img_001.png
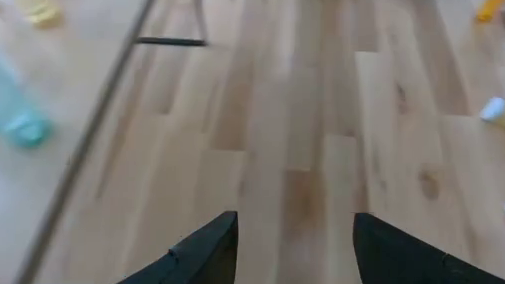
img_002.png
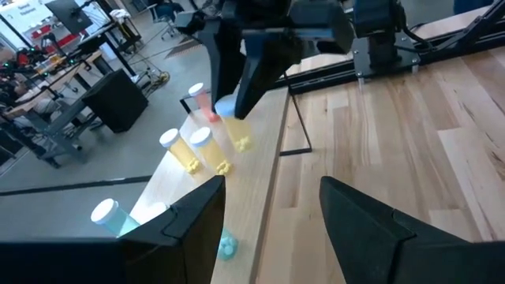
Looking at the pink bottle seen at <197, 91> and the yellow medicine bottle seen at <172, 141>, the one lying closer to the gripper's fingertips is the yellow medicine bottle.
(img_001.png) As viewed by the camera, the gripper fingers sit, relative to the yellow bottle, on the left.
